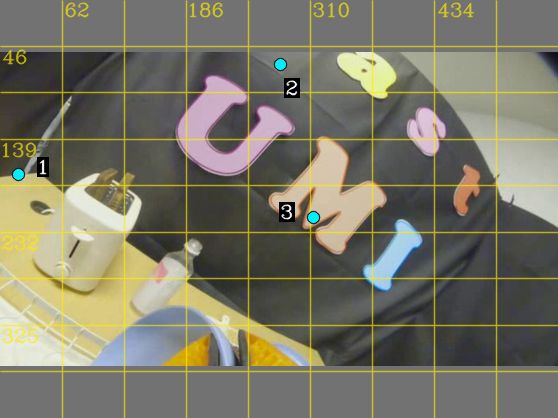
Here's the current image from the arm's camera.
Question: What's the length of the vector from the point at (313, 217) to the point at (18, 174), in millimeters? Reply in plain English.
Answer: I'd say 1013 millimeters.

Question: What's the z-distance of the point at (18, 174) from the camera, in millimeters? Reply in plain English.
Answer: That's 510 millimeters.

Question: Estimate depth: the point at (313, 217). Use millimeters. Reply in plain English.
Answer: It's roughly 840 millimeters from the lens.

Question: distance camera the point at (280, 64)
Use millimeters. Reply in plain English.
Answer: Looks like 762 millimeters.

